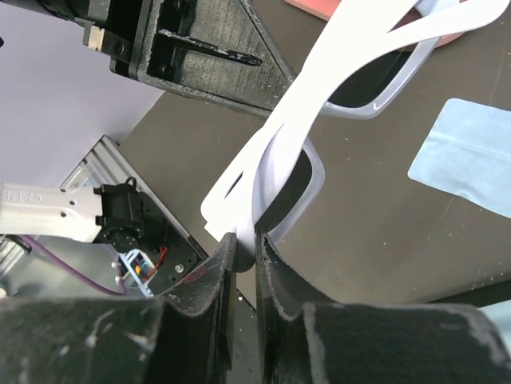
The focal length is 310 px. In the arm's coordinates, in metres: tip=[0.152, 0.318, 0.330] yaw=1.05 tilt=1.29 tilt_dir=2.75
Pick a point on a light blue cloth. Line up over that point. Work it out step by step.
Light blue cloth: pixel (461, 160)
Spot straight below the gripper: (247, 237)
Offset right in the image ≈ 0.176 m
Offset up in the image ≈ 0.165 m
Image right, in the arm's axes = (cos(yaw), sin(yaw)) = (cos(1.05), sin(1.05)) = (0.498, 0.867)
Image up, in the arm's axes = (-sin(yaw), cos(yaw)) = (-0.867, 0.498)
Move = offset right × image right + offset up × image up = 0.176 × (0.498, 0.867) + 0.165 × (-0.867, 0.498) = (-0.055, 0.235) m
New position = tip + move = (0.152, 0.318) + (-0.055, 0.235) = (0.097, 0.553) m
Distance to move = √((-0.055)² + 0.235²) = 0.241 m
Lined up before the move (within 0.02 m)? 0.241 ≥ 0.02, so no
